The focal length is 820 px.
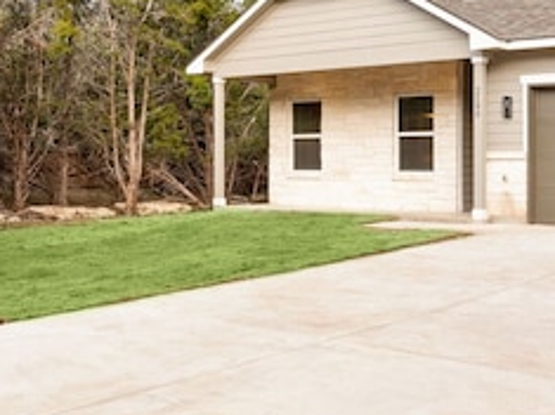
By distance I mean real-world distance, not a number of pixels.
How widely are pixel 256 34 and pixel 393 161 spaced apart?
356cm

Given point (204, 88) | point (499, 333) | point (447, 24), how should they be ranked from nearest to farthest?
point (499, 333) → point (447, 24) → point (204, 88)

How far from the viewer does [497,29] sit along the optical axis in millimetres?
12857

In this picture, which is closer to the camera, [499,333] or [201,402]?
[201,402]

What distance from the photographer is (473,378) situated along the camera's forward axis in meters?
4.54

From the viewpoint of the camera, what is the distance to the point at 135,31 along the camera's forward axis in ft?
61.6

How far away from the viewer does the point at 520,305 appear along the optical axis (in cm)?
645

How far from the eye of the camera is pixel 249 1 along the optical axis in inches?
860

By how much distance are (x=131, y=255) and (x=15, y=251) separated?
2316 mm

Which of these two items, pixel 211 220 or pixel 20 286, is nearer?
pixel 20 286

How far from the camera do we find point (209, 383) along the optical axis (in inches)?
184

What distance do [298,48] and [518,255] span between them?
7157 mm

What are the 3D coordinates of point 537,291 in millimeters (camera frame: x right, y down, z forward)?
(2263, 726, 6990)

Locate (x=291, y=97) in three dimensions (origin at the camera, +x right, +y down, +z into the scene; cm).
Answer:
(32, -228, 1693)

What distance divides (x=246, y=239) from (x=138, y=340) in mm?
5816

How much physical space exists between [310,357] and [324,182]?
1129 cm

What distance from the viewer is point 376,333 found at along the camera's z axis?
5.70 meters

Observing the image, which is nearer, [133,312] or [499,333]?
[499,333]

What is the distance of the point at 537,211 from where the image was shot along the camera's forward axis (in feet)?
42.0

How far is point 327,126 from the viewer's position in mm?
16254

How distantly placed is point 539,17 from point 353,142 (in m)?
4.37

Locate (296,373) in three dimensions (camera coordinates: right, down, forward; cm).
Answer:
(12, 94, 478)

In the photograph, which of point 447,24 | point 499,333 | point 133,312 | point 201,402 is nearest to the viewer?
point 201,402
